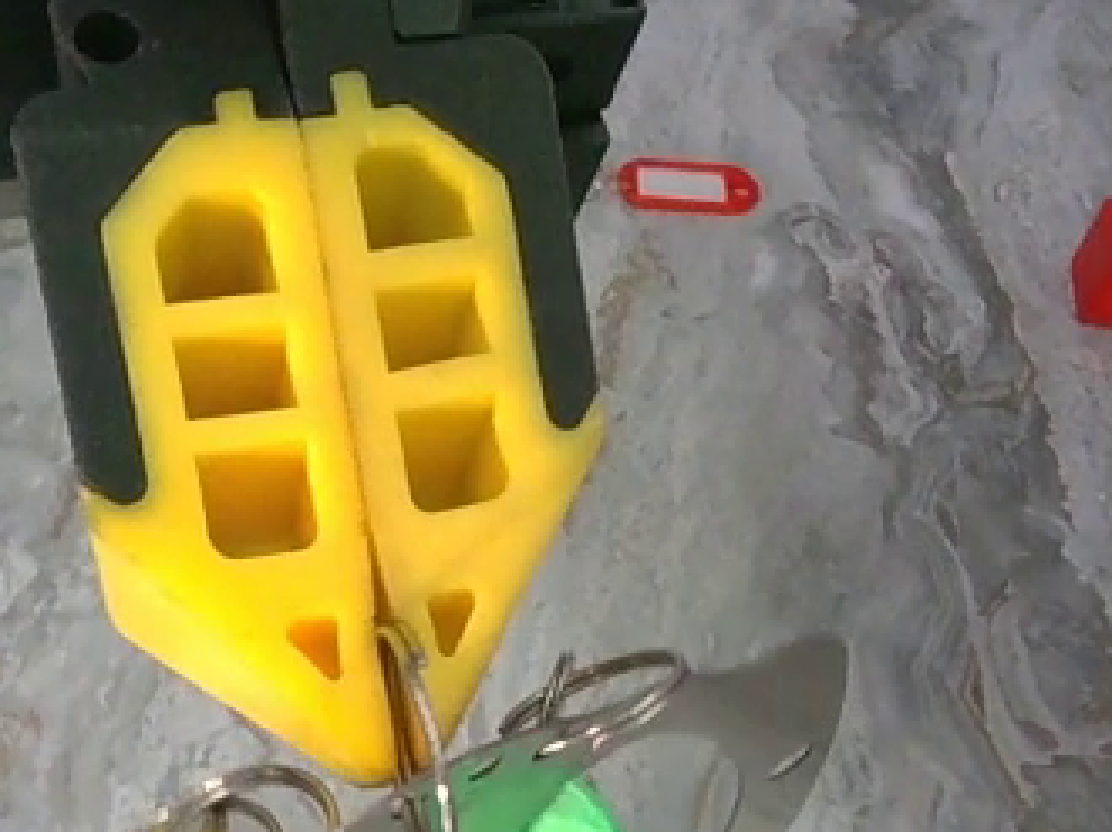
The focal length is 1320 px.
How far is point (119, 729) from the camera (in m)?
0.319
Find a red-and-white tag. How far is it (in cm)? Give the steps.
Location: (658, 186)
Endpoints: (617, 182), (759, 192)
Apparent span = √((759 − 617)² + (192 − 182)²) = 142 px
Actual span ≈ 4.8 cm
Distance from the camera = focal length × actual span ÷ apparent span = 1320 × 4.8 ÷ 142 = 44.6 cm
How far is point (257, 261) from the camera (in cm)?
12.6
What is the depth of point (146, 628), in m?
0.125
